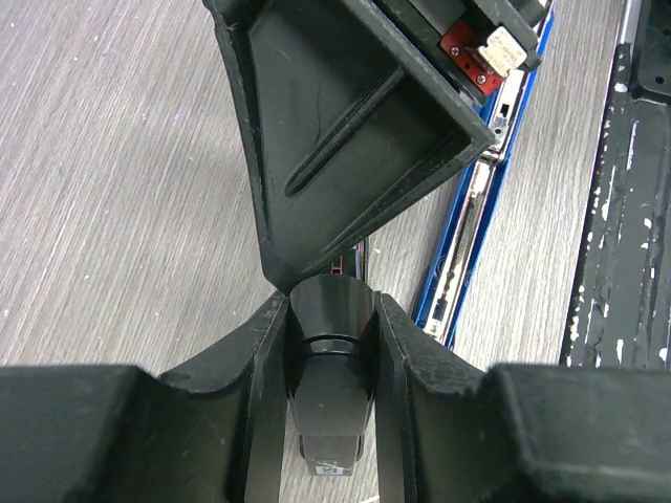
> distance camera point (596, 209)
27.6 centimeters
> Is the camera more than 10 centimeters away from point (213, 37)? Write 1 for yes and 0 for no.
1
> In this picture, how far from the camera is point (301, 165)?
11.2 centimeters
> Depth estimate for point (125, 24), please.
30.4 centimeters
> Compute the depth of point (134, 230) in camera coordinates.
27.1 centimeters
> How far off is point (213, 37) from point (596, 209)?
29.8 centimeters
